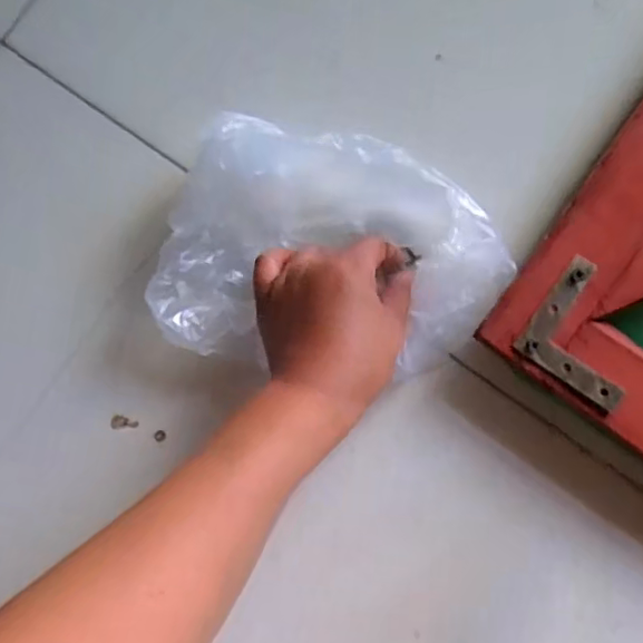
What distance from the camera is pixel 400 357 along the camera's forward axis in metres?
0.405

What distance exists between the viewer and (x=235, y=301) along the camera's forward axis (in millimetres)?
438

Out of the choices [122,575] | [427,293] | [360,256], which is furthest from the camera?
[427,293]

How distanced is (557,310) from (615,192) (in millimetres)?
78

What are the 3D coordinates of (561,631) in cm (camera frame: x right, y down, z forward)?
(14.7, 19.0, 41.4)

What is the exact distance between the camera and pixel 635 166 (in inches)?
15.67

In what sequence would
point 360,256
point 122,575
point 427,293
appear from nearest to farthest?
point 122,575, point 360,256, point 427,293

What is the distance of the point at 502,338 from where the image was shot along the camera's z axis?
40.1 cm

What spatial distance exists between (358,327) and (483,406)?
115 millimetres

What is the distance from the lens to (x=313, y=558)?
43.8 cm

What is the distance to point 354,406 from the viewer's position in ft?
1.150

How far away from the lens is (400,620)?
16.93 inches

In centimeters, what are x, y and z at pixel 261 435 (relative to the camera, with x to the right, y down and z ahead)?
(-2.9, 5.4, 32.3)

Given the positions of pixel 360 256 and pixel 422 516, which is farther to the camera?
pixel 422 516

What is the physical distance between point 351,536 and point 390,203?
21.7 cm

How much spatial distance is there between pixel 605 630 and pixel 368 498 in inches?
6.39

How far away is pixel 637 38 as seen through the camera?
441 mm

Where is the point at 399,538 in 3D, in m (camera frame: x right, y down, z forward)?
(0.050, 0.138, 0.431)

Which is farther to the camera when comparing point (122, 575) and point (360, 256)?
point (360, 256)

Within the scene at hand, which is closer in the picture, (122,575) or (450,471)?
(122,575)

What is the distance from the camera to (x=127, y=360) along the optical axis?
462 millimetres

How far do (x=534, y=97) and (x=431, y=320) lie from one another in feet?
0.563

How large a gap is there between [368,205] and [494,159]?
9.6cm
